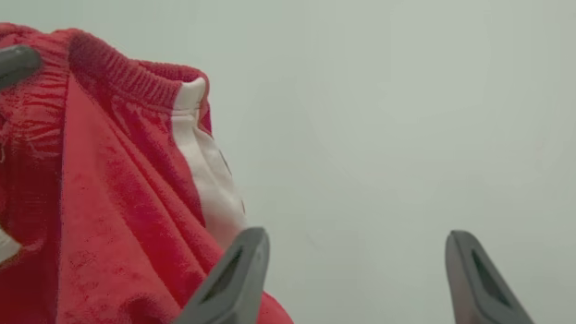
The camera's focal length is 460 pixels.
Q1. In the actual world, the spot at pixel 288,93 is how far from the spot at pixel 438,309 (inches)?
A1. 14.2

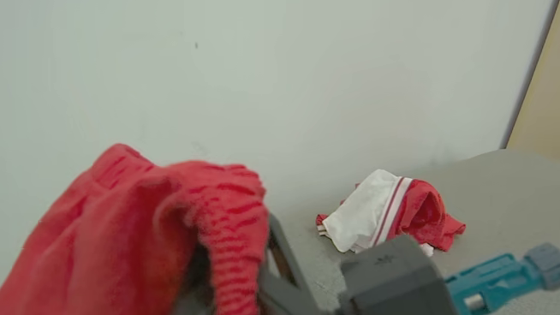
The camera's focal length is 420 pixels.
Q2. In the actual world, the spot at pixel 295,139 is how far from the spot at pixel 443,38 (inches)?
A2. 21.3

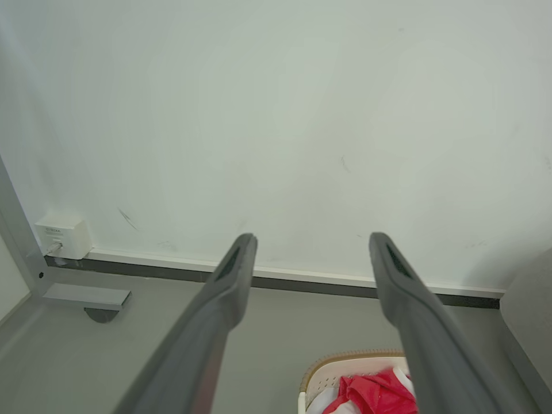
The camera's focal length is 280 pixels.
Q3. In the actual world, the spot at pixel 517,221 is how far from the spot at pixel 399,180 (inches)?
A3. 12.6

